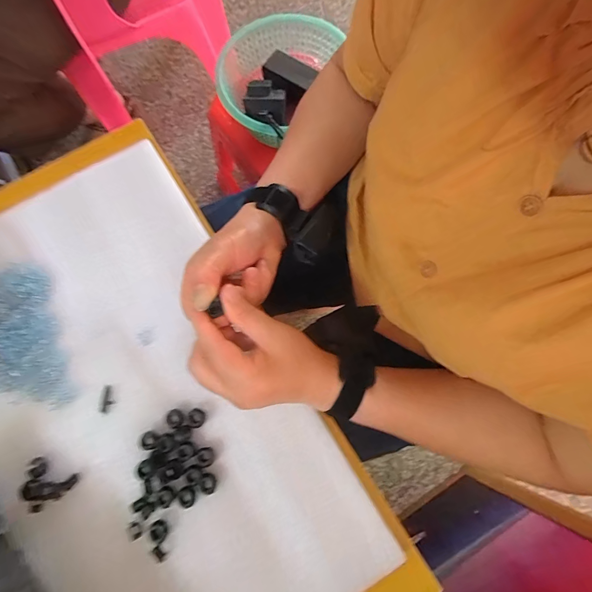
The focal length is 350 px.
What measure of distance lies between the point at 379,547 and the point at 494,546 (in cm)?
31.6

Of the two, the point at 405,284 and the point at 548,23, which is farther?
the point at 405,284

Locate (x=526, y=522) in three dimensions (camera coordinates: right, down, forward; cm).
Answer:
(33.5, 33.0, 50.8)

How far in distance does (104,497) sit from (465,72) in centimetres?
43.9

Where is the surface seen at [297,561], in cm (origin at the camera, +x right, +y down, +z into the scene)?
(0.1, 23.0, 30.2)

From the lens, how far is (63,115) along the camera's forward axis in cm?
77.5

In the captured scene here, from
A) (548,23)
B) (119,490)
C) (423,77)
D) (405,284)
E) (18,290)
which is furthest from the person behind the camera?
(18,290)

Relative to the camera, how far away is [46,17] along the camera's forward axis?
1.938 ft

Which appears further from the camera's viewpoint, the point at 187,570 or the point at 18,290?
the point at 18,290

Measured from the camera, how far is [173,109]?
98.8cm

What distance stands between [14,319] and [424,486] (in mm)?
797

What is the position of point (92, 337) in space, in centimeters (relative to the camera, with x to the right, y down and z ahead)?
(-20.9, 4.2, 35.9)

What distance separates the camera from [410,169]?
0.831ft

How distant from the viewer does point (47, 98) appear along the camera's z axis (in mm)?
698

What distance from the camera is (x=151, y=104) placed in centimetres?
99.4

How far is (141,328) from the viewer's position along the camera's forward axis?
36.1cm

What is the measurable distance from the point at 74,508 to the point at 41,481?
0.041m

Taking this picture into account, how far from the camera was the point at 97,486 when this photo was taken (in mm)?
324

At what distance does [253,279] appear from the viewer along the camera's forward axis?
31.9cm

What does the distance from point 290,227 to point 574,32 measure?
0.246 metres

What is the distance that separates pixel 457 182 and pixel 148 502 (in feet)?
1.212

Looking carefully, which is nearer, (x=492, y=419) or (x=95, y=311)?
(x=492, y=419)

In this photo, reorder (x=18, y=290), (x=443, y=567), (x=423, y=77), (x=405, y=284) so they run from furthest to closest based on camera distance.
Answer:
1. (x=443, y=567)
2. (x=18, y=290)
3. (x=405, y=284)
4. (x=423, y=77)
